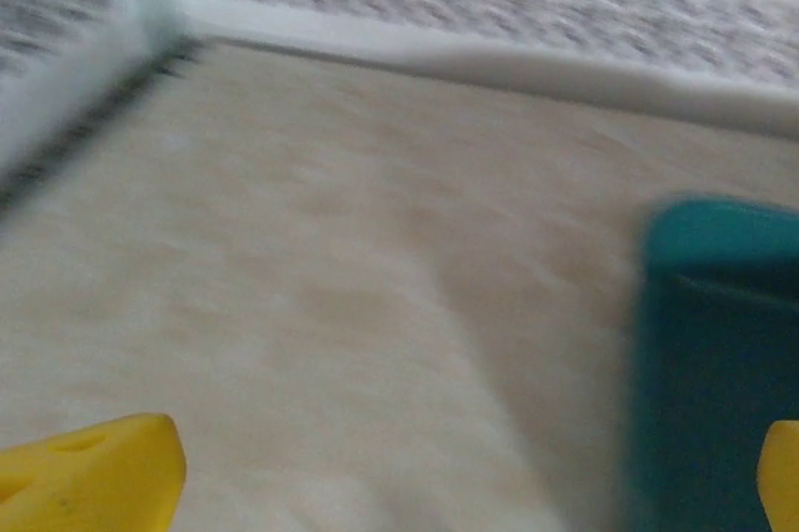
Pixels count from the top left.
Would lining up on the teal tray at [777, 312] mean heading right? yes
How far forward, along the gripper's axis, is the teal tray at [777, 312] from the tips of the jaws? 22.6 cm
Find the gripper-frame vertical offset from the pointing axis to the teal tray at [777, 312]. down: 12.3 cm
